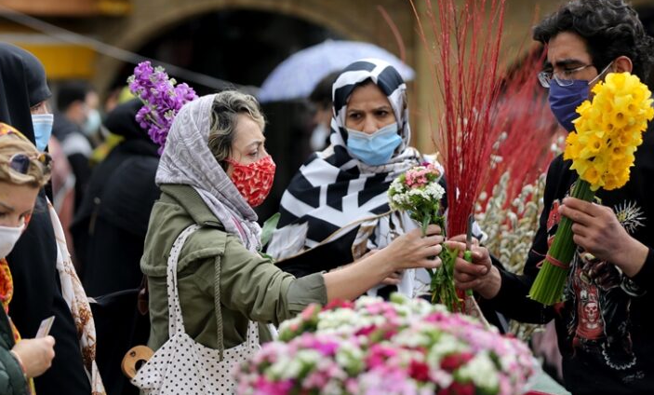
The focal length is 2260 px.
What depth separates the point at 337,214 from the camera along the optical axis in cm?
786

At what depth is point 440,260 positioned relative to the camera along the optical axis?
256 inches

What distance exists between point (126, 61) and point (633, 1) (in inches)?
294

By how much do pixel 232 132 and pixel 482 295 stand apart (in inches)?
42.5

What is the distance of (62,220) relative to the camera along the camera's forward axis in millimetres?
15415

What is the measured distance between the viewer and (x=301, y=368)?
13.5ft

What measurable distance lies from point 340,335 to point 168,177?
2.18m

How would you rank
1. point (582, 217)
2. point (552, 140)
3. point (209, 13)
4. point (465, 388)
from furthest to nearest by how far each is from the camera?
point (209, 13)
point (552, 140)
point (582, 217)
point (465, 388)

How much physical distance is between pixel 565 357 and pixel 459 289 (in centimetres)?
58

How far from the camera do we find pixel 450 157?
7.17 m

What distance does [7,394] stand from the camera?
5189 millimetres

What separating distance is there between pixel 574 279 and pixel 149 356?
1.26 meters

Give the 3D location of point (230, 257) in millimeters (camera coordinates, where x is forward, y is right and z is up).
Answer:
(6023, -258, -160)

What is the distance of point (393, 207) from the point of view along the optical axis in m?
6.39

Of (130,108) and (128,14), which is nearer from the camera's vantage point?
(130,108)

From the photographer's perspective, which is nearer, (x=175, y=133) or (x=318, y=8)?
(x=175, y=133)

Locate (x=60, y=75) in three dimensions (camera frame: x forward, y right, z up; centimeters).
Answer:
(2603, -308, 140)

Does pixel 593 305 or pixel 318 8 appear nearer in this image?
pixel 593 305

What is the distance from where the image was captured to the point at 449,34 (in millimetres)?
6770

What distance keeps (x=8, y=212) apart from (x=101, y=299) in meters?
2.02

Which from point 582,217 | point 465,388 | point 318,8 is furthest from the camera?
point 318,8

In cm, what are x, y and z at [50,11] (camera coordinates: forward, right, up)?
(2597, -318, 213)

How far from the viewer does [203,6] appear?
25788mm
